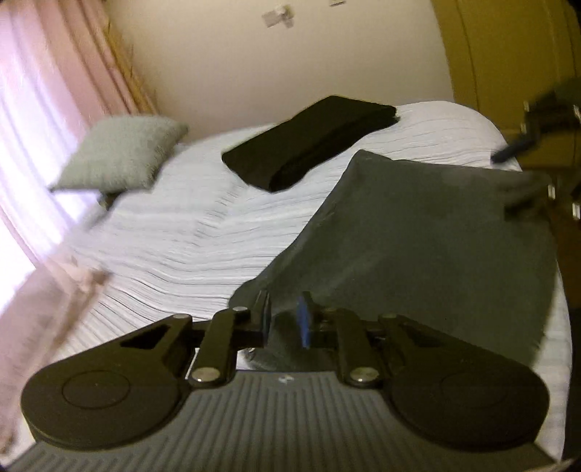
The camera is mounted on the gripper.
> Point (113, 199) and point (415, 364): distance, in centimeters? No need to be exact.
Around 90 centimeters.
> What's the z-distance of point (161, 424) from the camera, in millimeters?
Around 42 millimeters.
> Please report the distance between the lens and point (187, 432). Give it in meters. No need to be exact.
Depth: 0.04 meters.
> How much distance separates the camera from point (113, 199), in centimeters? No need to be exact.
Roughly 72 centimeters from the viewpoint.
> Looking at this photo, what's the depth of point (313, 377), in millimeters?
62 millimeters from the camera.
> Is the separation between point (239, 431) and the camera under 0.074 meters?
Yes
